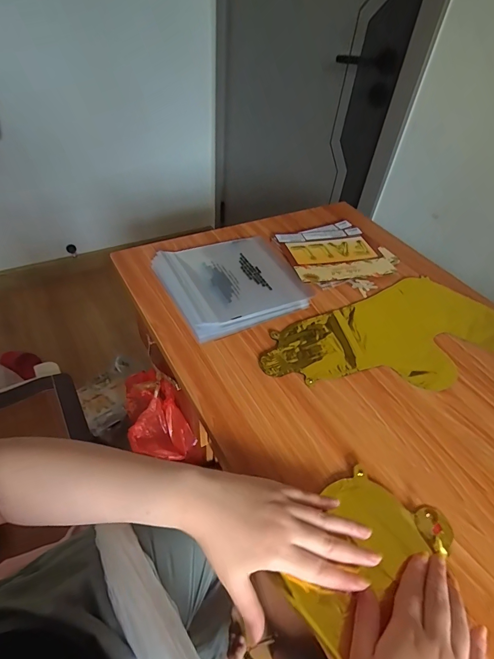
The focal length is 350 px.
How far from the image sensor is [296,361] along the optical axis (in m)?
0.488

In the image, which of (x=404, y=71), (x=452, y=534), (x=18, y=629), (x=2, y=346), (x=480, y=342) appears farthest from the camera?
(x=2, y=346)

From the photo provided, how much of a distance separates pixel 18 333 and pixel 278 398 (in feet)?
5.755

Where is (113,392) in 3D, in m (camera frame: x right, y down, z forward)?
(-0.455, 0.222, 1.200)

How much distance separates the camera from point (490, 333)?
21.78 inches

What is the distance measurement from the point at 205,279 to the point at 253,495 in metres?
0.380

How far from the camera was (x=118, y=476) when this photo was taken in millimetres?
327

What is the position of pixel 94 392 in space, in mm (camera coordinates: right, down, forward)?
(-517, 218, 1192)

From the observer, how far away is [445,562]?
0.311 m

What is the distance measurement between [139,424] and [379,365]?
15.40 inches

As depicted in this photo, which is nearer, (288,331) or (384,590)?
(384,590)

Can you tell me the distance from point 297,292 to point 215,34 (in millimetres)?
1155

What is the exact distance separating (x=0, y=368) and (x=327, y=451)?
1100 millimetres

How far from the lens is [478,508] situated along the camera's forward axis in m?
0.357

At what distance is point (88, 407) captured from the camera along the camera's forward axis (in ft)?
3.822

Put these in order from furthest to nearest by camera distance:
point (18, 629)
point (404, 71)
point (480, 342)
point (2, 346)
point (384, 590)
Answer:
point (2, 346) → point (404, 71) → point (480, 342) → point (18, 629) → point (384, 590)

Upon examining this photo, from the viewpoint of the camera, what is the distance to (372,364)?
0.503 meters

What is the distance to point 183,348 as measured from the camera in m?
0.491

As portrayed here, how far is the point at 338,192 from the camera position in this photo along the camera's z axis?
3.690 feet

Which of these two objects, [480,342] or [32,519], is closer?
[32,519]

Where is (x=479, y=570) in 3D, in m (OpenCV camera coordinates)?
(0.225, 0.233, 0.313)

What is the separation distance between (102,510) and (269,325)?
0.325m

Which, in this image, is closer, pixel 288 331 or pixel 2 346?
pixel 288 331
